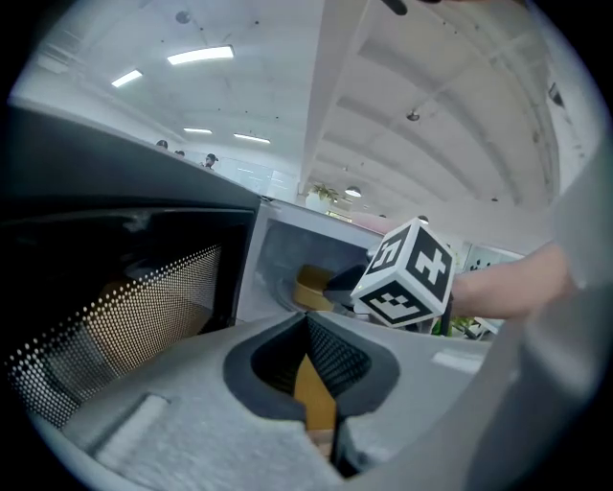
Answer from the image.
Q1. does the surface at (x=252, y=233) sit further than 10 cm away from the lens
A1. yes

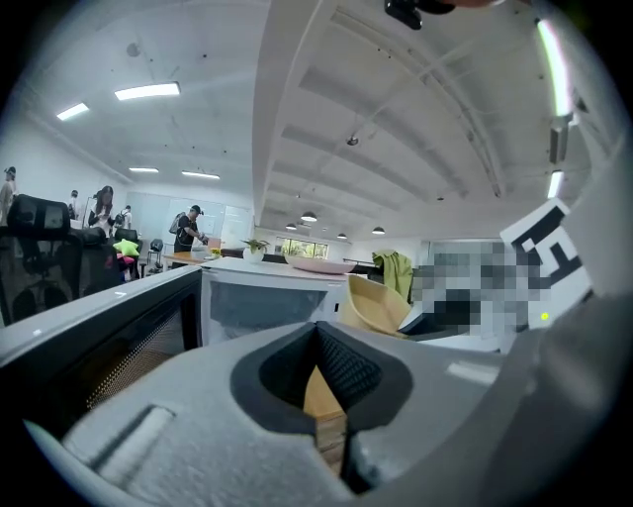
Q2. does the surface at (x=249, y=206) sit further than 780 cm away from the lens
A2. no

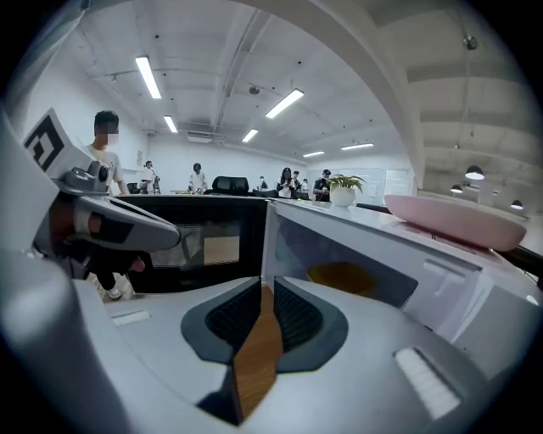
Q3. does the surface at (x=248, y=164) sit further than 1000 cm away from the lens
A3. no

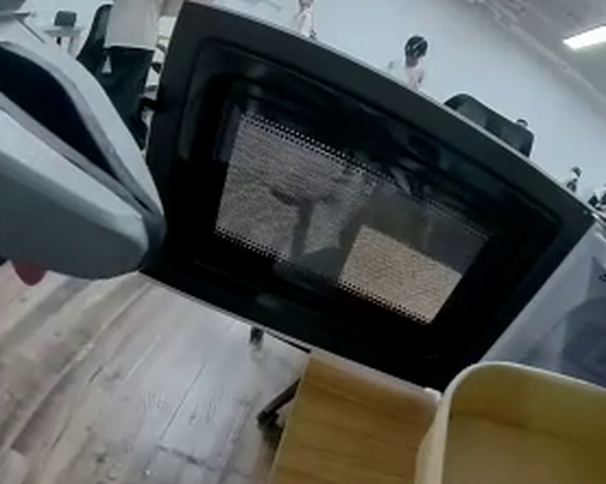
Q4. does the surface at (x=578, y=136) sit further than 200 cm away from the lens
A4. yes

